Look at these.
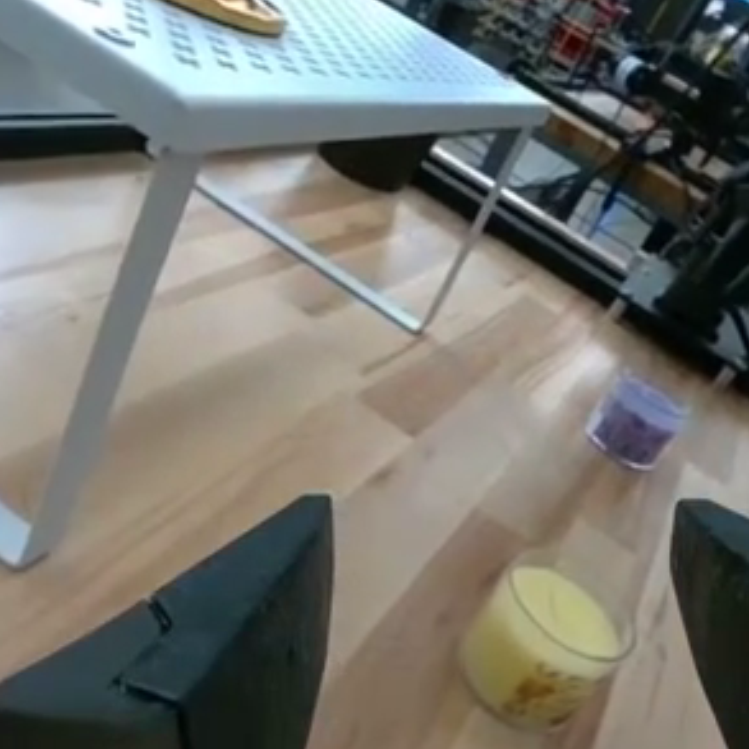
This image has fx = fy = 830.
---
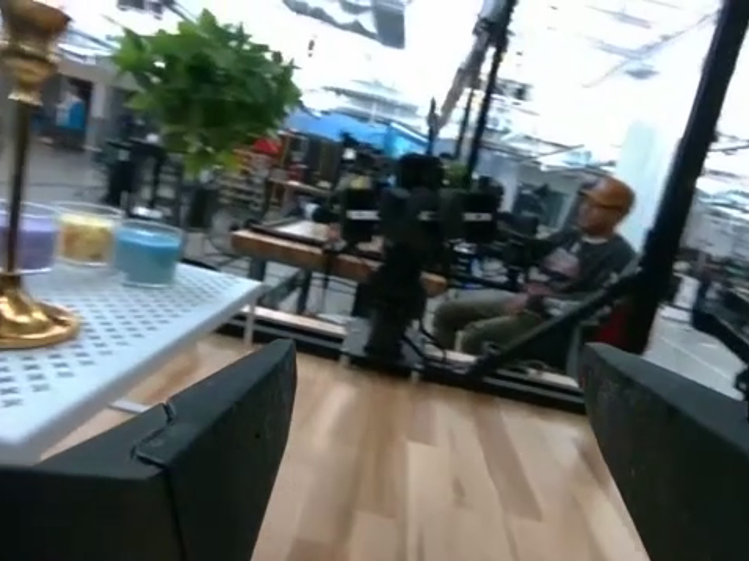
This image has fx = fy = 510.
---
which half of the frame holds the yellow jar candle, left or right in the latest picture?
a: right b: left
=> b
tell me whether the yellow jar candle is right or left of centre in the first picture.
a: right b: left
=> a
